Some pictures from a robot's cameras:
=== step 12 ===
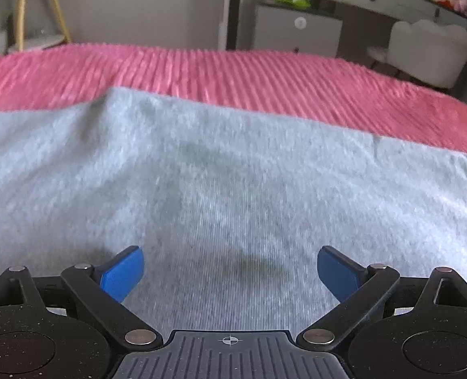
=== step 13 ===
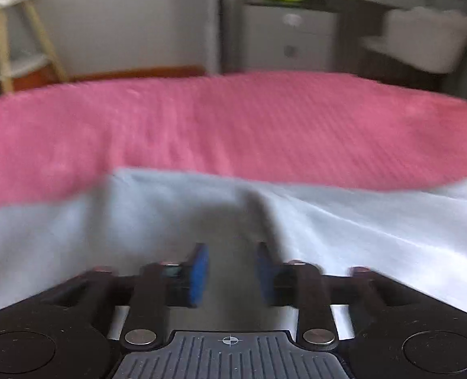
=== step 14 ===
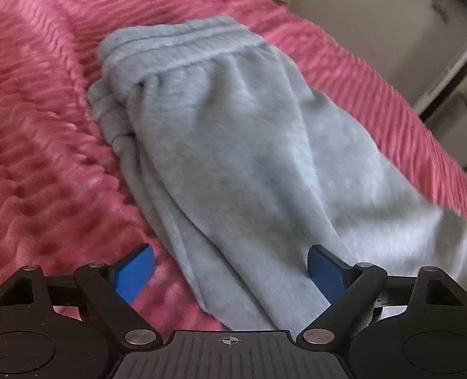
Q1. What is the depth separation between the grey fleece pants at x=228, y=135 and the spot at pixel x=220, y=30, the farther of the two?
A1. About 50 mm

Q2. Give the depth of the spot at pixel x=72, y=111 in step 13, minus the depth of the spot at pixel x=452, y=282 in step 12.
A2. 294 mm

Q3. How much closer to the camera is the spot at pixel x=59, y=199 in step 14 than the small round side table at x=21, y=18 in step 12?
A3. 1160 mm

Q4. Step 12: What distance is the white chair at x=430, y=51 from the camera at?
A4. About 1071 mm

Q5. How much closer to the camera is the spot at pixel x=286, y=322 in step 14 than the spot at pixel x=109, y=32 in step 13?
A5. 1530 mm

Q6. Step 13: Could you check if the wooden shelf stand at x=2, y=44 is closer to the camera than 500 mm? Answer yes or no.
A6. No

